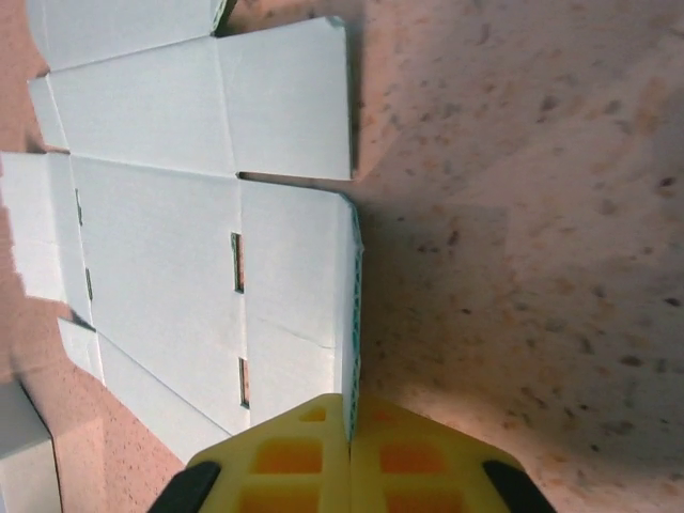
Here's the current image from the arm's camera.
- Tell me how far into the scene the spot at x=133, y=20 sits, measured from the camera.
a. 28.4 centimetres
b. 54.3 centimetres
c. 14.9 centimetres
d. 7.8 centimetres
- c. 14.9 centimetres
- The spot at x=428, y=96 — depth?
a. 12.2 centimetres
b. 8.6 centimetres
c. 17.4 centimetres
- b. 8.6 centimetres
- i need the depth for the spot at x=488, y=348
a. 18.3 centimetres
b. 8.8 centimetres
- b. 8.8 centimetres
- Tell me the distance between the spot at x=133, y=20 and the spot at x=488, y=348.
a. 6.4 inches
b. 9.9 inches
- a. 6.4 inches
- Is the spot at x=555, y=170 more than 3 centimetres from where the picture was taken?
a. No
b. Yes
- b. Yes
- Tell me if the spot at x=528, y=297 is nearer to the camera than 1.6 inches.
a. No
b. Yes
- a. No
